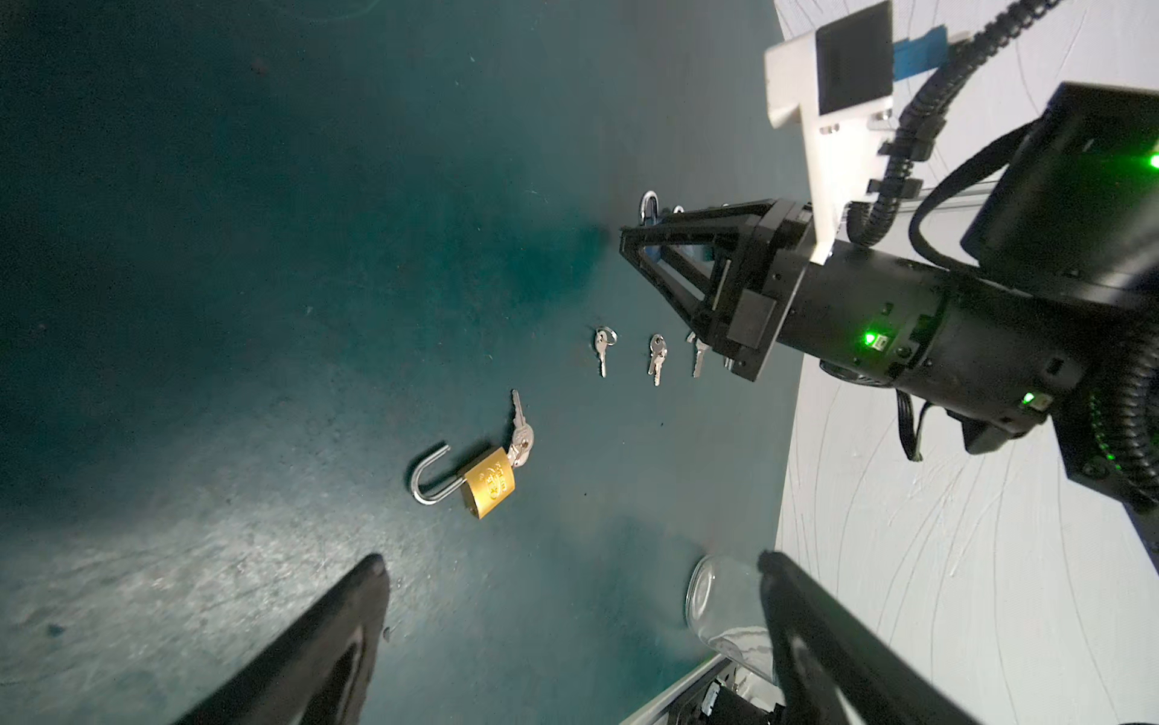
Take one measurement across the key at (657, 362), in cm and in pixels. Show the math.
Real span ≈ 4.0 cm
Edges: (657, 385), (658, 334)
Span in the image = √((658 - 657)² + (385 - 334)²) = 51 px
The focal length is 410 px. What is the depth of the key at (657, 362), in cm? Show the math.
Distance from the camera = focal length · real span / span in the image = 410 · 4.0 / 51 = 32.2 cm
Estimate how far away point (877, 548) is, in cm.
65.9
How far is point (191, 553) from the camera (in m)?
0.127
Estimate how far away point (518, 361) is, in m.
0.222
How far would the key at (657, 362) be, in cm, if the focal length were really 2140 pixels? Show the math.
Distance from the camera = focal length · real span / span in the image = 2140 · 4.0 / 51 = 167.8 cm
